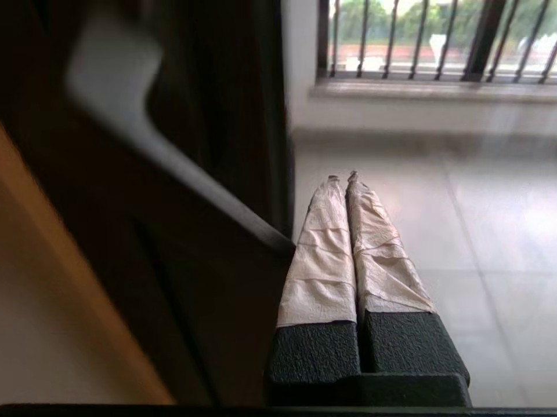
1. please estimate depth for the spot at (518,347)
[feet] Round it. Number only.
4
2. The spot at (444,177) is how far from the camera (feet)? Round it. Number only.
5
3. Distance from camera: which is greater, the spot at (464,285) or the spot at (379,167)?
spot at (379,167)
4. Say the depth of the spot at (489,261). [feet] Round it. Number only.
4
